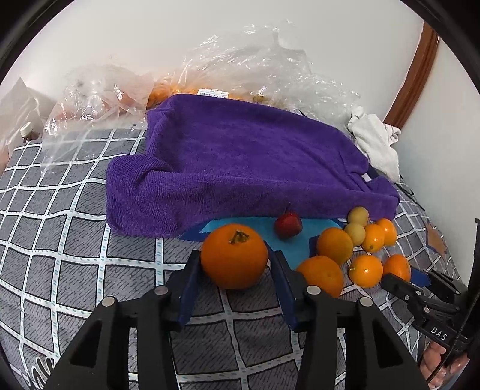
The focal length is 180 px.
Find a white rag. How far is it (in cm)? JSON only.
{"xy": [374, 136], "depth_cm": 31.8}
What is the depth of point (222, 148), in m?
0.216
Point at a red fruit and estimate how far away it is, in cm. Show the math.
Position in the image: (287, 225)
Endpoints: (276, 233), (299, 217)
Apparent size = sqrt((299 - 276)^2 + (233 - 217)^2) = 28 px
Actual size: about 2.4 cm
Distance from the camera = focal length * actual size / apparent size = 180 * 2.4 / 28 = 15.4 cm
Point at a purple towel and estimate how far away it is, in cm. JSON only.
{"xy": [217, 157], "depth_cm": 20.2}
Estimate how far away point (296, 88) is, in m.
0.343
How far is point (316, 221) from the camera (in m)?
0.179
